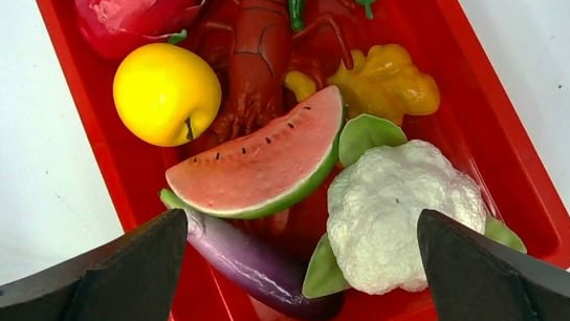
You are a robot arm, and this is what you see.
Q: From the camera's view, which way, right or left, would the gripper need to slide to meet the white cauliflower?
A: Right
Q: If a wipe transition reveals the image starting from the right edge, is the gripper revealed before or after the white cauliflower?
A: After
